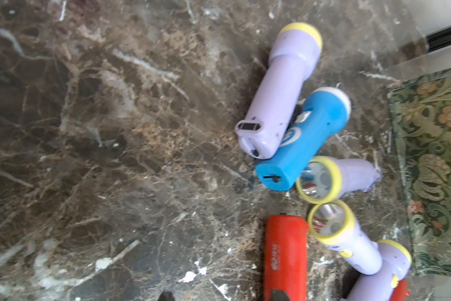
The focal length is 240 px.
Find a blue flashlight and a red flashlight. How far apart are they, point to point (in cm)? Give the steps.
Blue flashlight: pixel (323, 119), depth ≈ 23.4 cm
Red flashlight: pixel (286, 228), depth ≈ 20.9 cm
Difference in the image plane ≈ 10.1 cm
Depth difference = 23.4 − 20.9 = 2.5 cm
Total distance = √(difference in the image plane² + depth difference²) = √(10.1² + 2.5²) = 10.4 cm
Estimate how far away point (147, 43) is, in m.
0.175
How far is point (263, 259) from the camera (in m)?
0.230
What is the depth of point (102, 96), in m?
0.156
